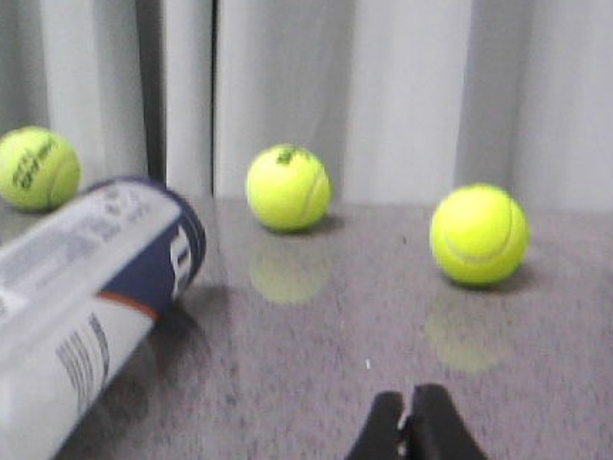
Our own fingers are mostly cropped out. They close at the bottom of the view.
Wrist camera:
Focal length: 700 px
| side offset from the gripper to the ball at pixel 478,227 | 4.0 centimetres to the right |
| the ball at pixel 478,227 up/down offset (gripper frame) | 7.7 centimetres down |
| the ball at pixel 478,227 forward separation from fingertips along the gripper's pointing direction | 33.9 centimetres |
